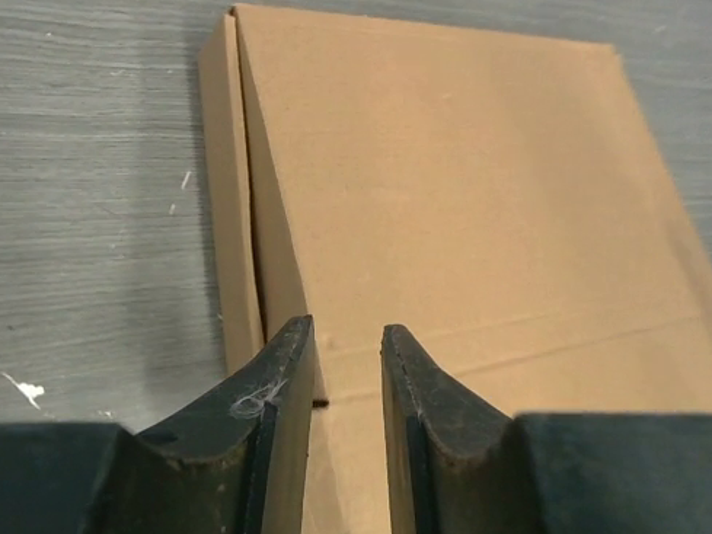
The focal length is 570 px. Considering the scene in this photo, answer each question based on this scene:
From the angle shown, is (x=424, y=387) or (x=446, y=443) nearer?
(x=446, y=443)

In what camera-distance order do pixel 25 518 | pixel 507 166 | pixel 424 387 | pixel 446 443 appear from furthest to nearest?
pixel 507 166
pixel 424 387
pixel 446 443
pixel 25 518

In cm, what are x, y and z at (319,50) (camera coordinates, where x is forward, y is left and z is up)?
(26.6, 1.7, 10.2)

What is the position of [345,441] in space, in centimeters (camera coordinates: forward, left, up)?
(20.4, 0.4, -6.3)

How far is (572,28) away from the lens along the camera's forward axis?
43.5 cm

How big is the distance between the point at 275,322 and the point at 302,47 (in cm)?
12.7

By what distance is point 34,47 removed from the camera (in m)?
0.270

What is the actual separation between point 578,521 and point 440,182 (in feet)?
0.783

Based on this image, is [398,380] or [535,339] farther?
[535,339]

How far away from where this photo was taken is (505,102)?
304 mm

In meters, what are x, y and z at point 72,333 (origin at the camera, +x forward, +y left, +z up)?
(0.277, 0.139, -0.033)

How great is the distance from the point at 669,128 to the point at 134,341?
1.501 feet

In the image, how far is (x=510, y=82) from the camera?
311 mm

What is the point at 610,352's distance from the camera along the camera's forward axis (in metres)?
0.275

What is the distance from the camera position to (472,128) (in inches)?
11.27

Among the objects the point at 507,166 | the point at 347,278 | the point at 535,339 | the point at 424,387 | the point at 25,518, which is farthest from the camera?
the point at 507,166

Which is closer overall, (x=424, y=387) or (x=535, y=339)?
(x=424, y=387)

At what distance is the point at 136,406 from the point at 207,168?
0.131 m

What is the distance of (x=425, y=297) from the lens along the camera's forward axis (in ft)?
0.783

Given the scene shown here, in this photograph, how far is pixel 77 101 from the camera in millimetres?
279

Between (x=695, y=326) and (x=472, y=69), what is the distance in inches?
7.31

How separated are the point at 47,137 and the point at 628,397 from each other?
0.306m

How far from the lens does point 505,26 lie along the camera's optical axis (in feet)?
1.329
